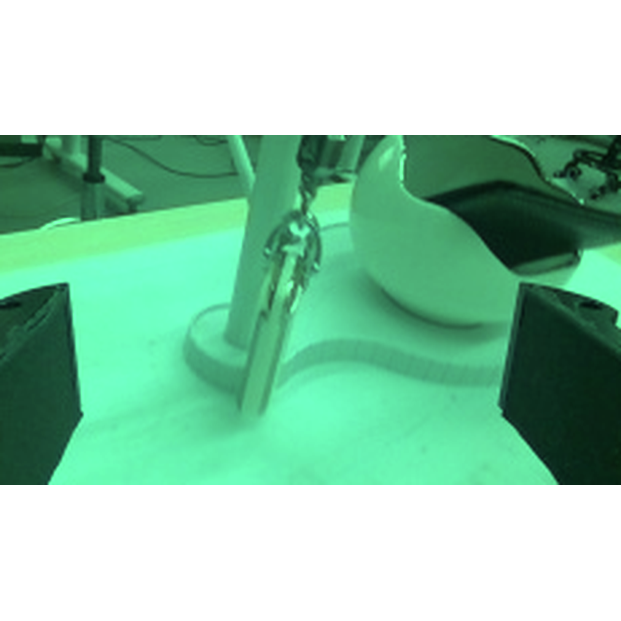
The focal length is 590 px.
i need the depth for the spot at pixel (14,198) 1669 mm
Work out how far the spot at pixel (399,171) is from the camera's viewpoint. 317 mm
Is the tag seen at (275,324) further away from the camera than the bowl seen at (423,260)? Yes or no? no
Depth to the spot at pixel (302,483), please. 252 mm
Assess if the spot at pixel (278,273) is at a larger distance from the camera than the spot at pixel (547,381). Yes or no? yes
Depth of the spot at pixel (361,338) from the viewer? 329 mm
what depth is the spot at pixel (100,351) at 286 mm
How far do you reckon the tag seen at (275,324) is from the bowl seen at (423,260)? 114 mm
